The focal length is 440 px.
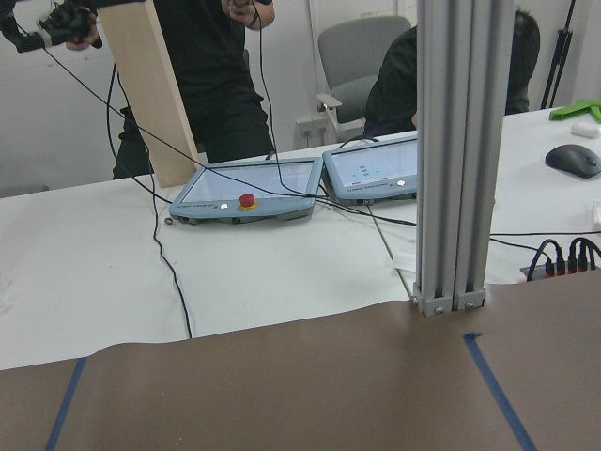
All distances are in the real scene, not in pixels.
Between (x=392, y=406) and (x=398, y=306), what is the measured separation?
0.325 feet

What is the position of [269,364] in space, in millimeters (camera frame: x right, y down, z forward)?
(-29, 124, 398)

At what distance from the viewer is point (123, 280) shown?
665 millimetres

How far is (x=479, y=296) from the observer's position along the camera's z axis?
40.9 centimetres

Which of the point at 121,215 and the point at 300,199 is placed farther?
the point at 121,215

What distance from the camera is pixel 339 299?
553 millimetres

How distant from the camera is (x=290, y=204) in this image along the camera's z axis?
0.728 metres

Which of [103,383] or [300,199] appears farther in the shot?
[300,199]

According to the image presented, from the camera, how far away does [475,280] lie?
40.7 cm

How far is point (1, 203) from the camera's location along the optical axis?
34.16 inches

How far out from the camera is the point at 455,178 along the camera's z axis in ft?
1.195

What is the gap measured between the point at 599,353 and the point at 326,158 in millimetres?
584

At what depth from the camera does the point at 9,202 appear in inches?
34.17

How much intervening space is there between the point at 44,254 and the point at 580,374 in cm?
76.9

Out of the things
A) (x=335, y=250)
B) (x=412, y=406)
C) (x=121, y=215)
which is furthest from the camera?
(x=121, y=215)

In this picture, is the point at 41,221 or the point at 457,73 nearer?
the point at 457,73

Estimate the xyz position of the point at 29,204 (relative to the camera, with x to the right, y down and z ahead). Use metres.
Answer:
(-0.533, -0.047, 0.856)

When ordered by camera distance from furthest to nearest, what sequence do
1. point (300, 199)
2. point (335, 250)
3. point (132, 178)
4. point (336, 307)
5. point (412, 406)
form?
1. point (132, 178)
2. point (300, 199)
3. point (335, 250)
4. point (336, 307)
5. point (412, 406)

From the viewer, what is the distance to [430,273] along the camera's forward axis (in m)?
0.405

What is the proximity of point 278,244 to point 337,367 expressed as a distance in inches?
12.34

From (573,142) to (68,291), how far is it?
2.975 feet

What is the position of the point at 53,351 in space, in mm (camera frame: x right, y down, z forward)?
(-325, 162, 571)

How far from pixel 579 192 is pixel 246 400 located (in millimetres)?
622
